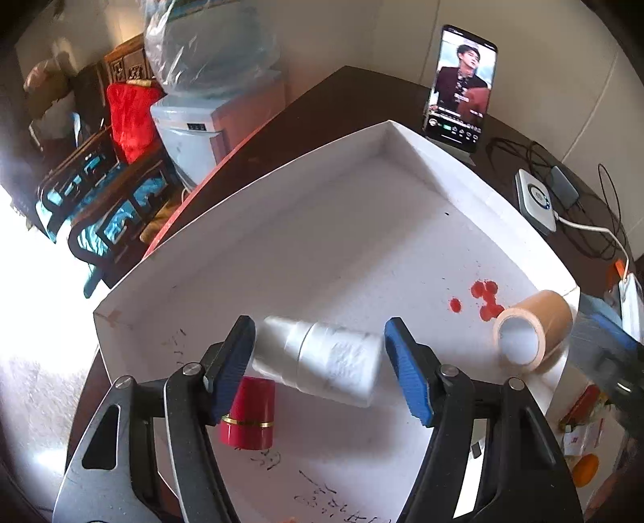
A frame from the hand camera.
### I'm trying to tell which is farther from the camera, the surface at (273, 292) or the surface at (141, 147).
The surface at (141, 147)

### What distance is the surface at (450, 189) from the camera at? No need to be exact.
8 inches

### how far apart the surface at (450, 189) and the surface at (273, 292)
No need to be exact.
7 inches

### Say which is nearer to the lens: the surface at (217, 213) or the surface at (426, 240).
The surface at (217, 213)

